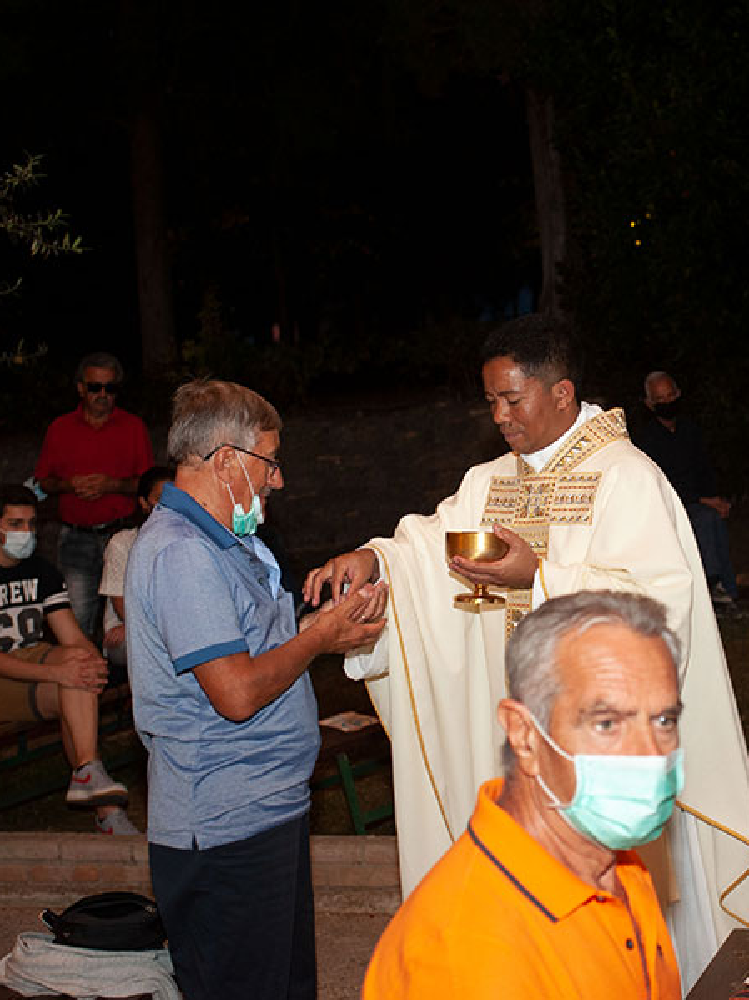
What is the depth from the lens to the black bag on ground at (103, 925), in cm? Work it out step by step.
Edges: (42, 921), (162, 921)
Actual size parallel to the image plane: about 34.8 cm
Apparent size = 162 - 42 = 120 px
Focal length: about 1490 px
Distance from the camera = focal length * actual size / apparent size = 1490 * 34.8 / 120 = 432.1 cm
